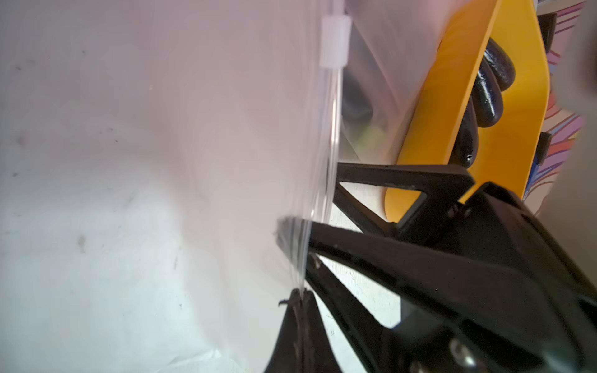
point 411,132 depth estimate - 11 inches
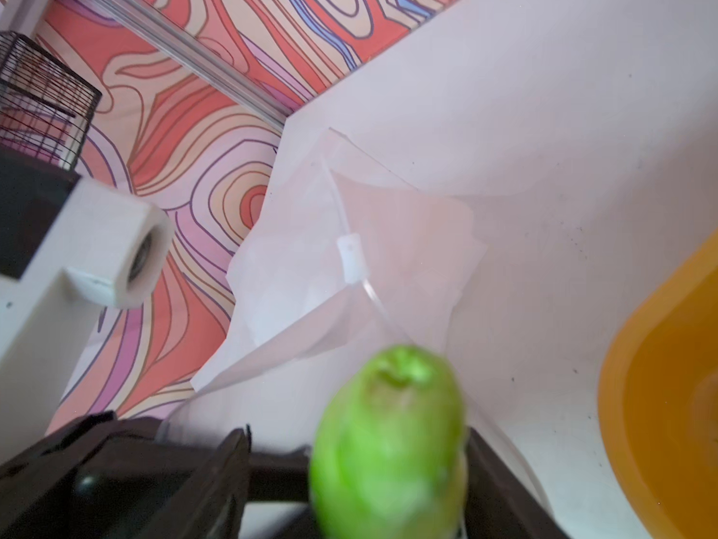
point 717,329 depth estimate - 5 inches
